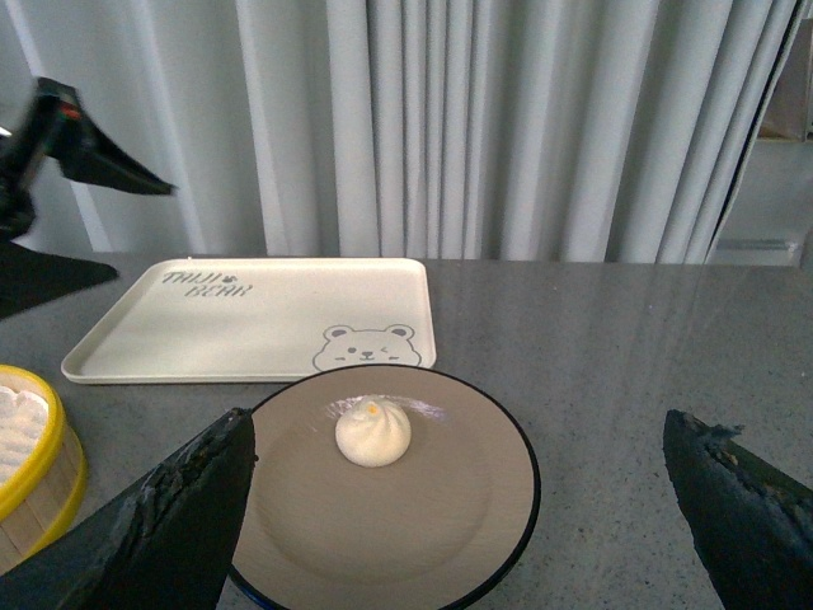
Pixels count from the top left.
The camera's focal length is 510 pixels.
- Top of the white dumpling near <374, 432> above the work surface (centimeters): 5.3
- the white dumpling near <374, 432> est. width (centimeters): 5.7
